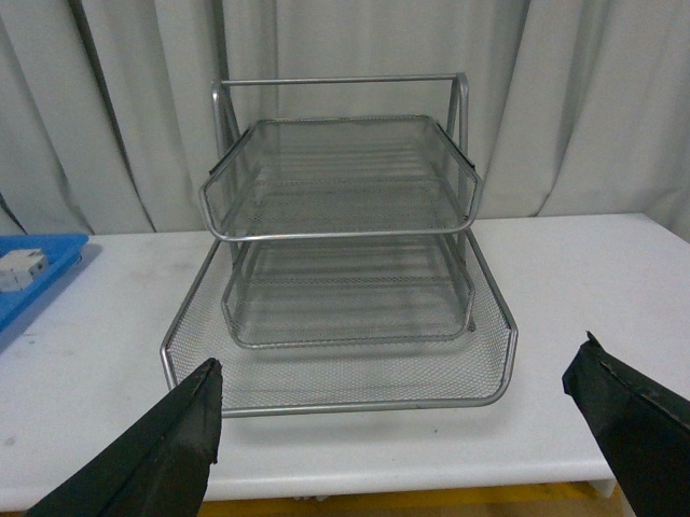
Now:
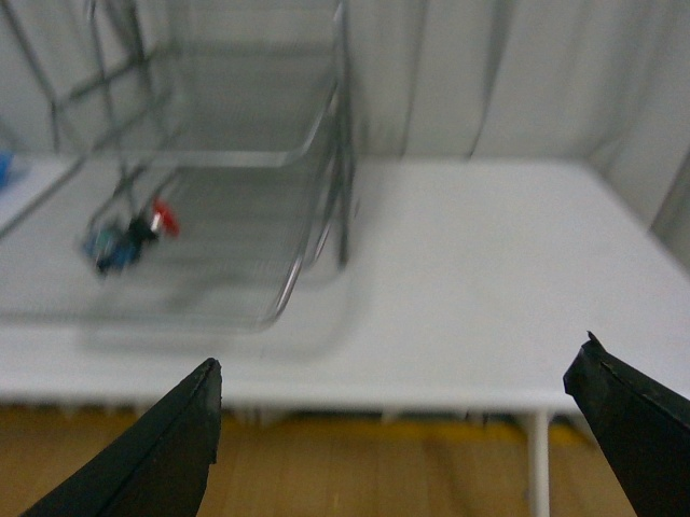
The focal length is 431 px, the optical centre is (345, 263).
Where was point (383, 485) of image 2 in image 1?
out of view
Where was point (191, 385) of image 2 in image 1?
on the gripper
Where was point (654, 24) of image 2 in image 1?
[588, 95]
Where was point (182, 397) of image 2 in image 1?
on the gripper
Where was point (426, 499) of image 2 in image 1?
out of view
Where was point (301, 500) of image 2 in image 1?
out of view
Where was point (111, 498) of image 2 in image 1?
on the gripper
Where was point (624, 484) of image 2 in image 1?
on the gripper
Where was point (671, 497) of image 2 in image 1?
on the gripper
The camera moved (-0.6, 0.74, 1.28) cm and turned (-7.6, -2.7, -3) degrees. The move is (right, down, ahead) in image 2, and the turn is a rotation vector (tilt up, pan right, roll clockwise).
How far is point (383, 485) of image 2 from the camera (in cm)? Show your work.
Same point in image 1: out of view, so can't triangulate
Depth by eye ≈ 94.3 cm
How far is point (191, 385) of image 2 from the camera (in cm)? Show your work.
Same point in image 1: it moves with the camera, so can't triangulate
Depth by eye ≈ 8.7 cm
